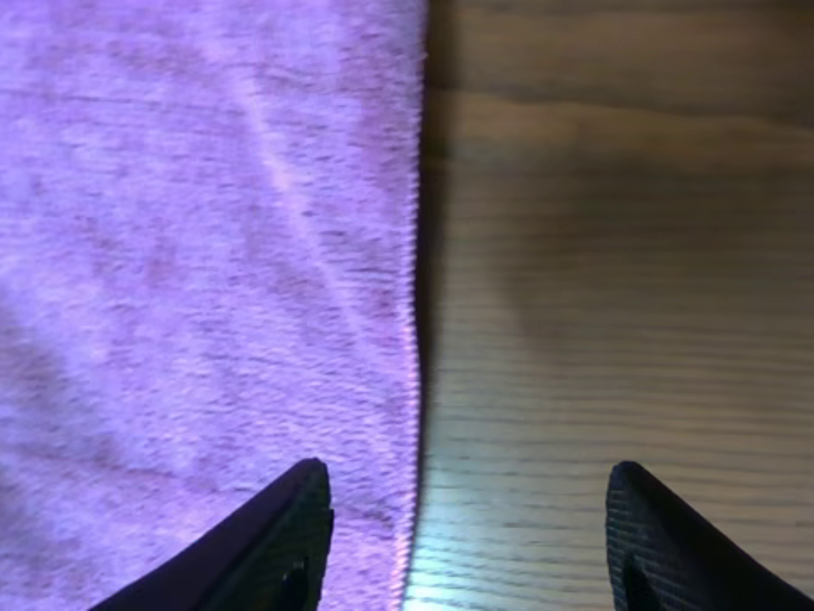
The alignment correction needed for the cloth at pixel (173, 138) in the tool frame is 9 centimetres to the left and 5 centimetres up.
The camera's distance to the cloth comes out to 17 centimetres.
